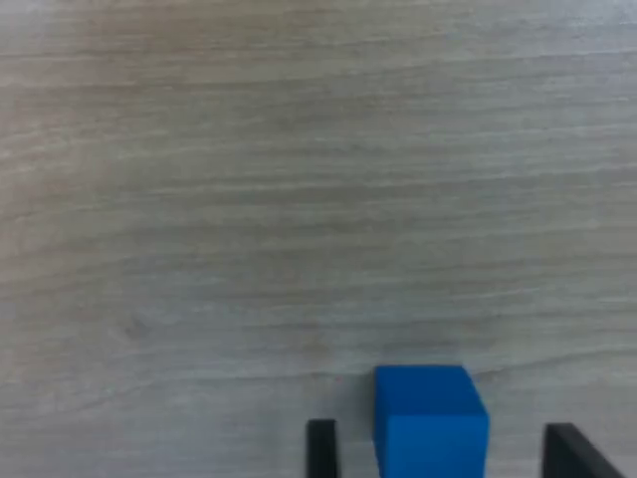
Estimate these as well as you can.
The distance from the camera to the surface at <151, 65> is 6 inches.
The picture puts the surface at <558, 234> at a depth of 7 inches.
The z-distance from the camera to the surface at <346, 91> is 6 inches.
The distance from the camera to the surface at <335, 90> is 6 inches.
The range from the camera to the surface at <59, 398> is 7 inches.
